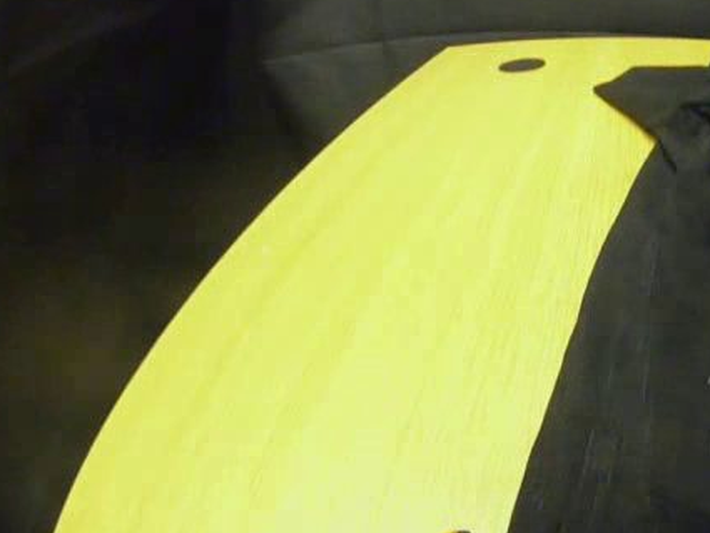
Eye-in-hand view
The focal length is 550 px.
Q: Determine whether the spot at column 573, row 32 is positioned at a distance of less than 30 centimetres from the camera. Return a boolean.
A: False
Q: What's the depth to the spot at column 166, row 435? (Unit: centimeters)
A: It's 26.7 centimetres away.
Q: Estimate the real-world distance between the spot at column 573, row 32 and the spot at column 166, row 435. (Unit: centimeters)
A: Straight line: 81.3 centimetres.
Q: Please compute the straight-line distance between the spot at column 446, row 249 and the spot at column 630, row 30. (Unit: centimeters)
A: Around 64.9 centimetres, point to point.
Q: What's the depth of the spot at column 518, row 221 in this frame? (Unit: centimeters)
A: 30.1 centimetres from the camera.
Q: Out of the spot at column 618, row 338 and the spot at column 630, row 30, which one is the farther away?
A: I think the spot at column 630, row 30.
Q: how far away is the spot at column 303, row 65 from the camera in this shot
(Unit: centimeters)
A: It's 96.0 centimetres away.
